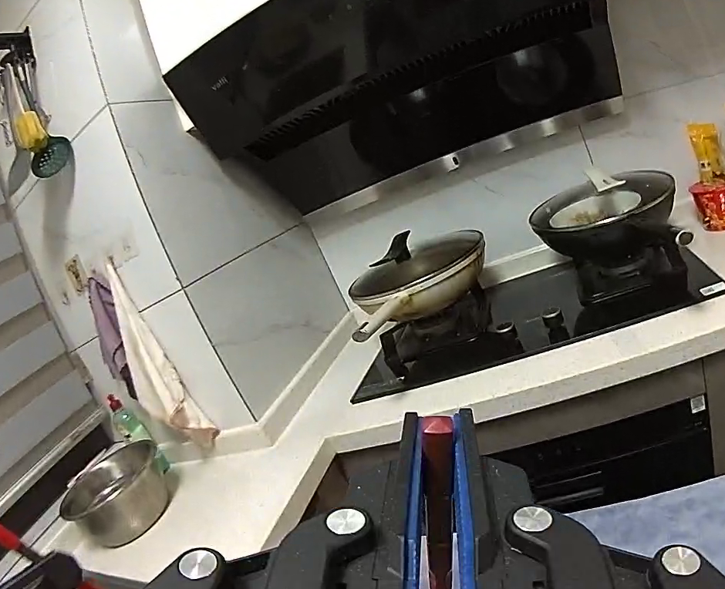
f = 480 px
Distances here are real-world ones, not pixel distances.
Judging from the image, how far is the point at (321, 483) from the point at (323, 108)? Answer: 74.6 centimeters.
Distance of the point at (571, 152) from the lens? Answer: 108.4 centimeters.
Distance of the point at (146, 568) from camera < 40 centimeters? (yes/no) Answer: No.
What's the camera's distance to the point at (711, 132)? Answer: 90.4 centimeters.
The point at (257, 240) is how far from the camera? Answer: 112.8 centimeters.
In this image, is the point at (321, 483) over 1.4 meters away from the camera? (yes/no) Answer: No.
